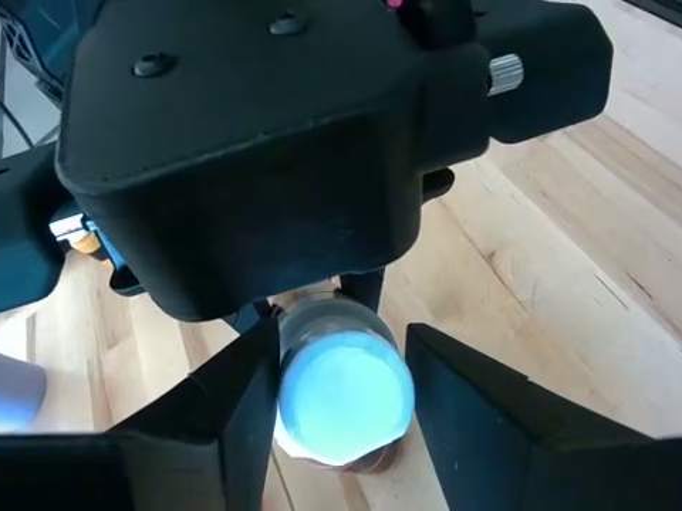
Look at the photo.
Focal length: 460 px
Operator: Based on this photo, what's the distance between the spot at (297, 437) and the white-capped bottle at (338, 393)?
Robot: 1.2 cm
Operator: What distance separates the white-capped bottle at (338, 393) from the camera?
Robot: 8.8 cm
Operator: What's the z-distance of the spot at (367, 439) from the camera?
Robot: 8.9 cm
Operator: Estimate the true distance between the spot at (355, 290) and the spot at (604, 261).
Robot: 17.7 cm
